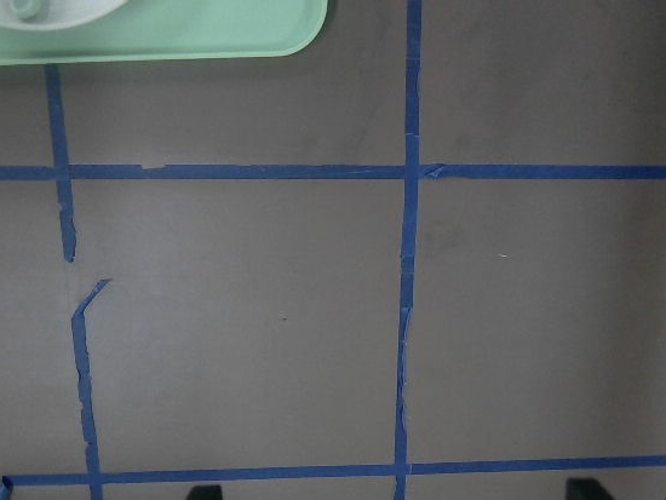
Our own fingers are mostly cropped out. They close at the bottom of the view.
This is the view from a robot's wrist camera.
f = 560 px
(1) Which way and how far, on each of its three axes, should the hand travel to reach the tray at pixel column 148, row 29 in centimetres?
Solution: 14.6 cm to the left, 20.8 cm up, 22.9 cm forward
